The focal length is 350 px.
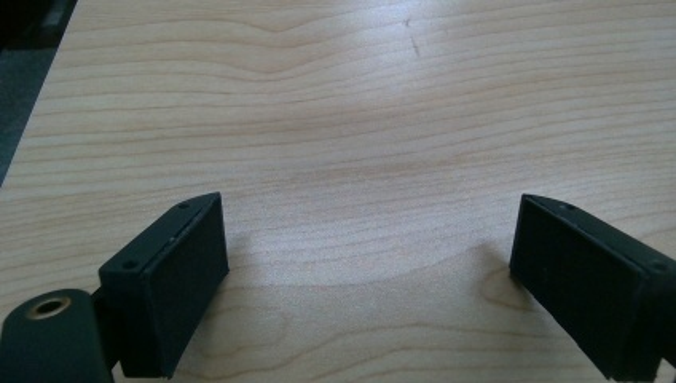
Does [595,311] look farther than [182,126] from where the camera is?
No

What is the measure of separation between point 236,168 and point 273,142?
1.6 centimetres

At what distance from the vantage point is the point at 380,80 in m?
0.14

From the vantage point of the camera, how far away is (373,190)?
0.375ft

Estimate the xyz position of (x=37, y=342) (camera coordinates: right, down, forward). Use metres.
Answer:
(-0.044, 0.022, 0.050)

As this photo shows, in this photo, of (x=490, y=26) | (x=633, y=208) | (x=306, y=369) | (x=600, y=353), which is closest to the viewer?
(x=600, y=353)

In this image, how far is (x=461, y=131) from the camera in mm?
126

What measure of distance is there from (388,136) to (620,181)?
0.262ft

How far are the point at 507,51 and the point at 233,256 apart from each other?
0.14 meters

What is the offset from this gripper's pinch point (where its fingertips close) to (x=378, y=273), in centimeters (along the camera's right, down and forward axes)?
(0.2, 1.7, -1.2)

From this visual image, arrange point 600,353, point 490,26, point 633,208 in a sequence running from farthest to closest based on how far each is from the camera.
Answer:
point 490,26 > point 633,208 > point 600,353

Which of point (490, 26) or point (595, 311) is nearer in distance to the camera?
point (595, 311)

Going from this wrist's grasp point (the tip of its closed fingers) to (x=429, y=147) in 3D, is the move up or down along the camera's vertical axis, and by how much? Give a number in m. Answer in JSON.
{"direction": "up", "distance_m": 0.023}

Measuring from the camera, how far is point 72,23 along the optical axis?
0.15 m

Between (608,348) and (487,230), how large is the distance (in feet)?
0.15

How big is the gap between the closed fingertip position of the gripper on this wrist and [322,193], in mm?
16

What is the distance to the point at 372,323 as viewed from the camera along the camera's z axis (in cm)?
9.5

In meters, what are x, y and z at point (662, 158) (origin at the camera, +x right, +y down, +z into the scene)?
(0.113, -0.012, 0.120)

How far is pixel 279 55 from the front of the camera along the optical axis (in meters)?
0.14

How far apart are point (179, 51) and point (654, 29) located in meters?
0.20

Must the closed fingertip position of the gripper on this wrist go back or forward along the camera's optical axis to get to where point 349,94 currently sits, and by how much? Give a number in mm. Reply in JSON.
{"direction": "forward", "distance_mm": 20}

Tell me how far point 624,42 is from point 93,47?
22.7 centimetres

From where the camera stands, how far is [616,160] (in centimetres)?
12.0

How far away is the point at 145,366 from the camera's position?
0.206 feet

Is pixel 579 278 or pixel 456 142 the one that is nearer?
pixel 579 278

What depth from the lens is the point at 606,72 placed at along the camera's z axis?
0.457 ft

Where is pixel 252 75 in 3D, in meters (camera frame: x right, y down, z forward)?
(-0.034, -0.046, 0.138)
